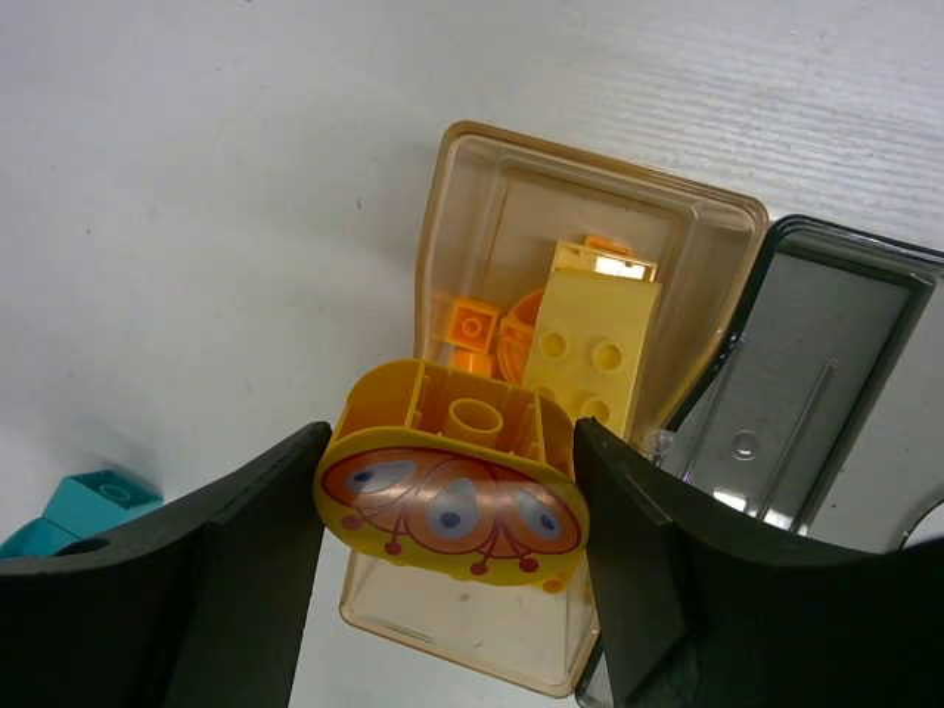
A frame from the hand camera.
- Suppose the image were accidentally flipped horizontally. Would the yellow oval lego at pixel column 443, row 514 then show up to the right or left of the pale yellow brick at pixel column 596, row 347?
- right
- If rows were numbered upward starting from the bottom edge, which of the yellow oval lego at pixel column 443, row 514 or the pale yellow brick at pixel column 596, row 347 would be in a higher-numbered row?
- the pale yellow brick
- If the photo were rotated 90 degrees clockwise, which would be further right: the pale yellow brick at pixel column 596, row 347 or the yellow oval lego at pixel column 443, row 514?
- the pale yellow brick
